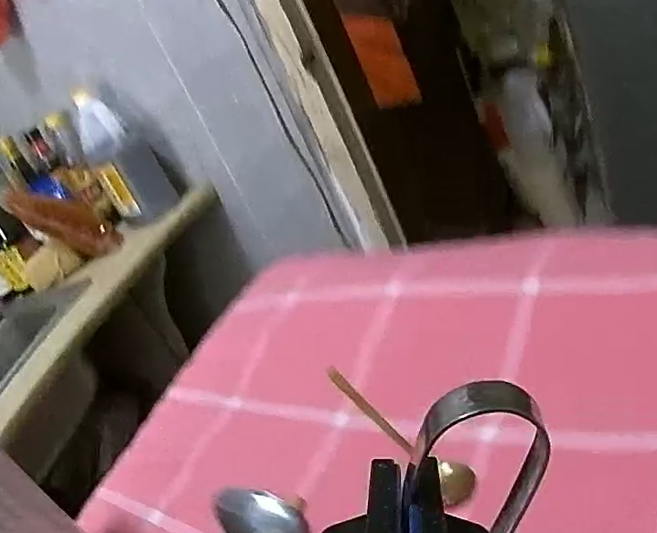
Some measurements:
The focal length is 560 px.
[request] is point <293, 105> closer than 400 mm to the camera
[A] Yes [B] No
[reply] [B]
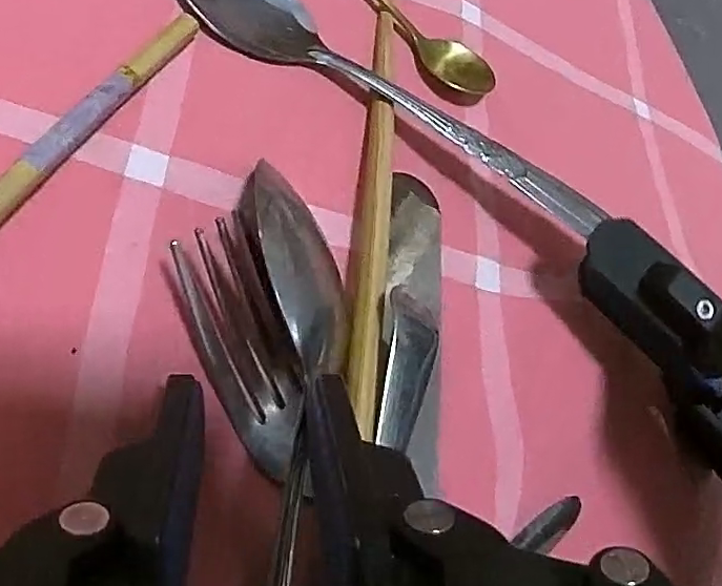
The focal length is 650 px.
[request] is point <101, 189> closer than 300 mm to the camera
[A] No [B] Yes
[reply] [B]
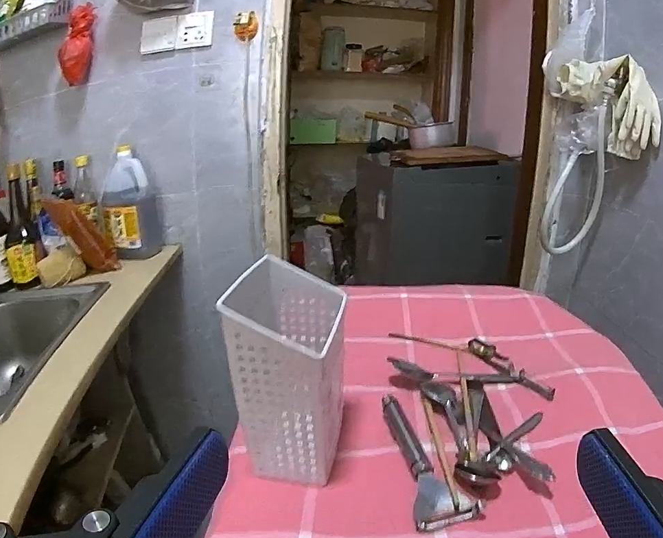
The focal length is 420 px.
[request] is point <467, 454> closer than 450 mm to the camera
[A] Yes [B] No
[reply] [A]
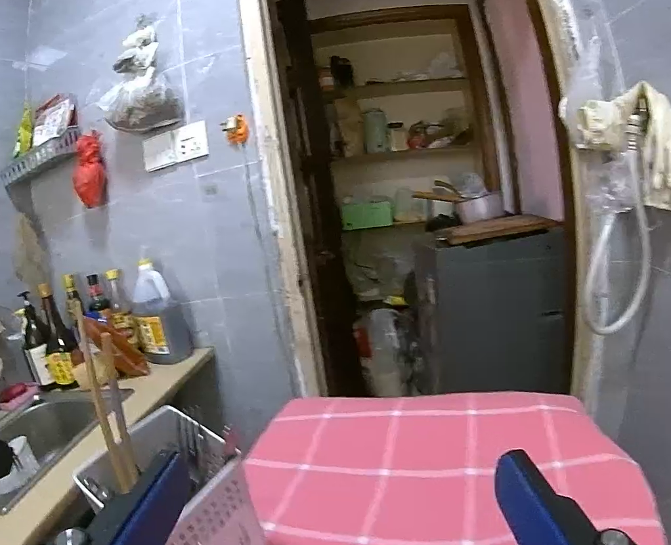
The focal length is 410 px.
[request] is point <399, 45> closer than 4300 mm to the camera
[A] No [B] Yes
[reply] [B]
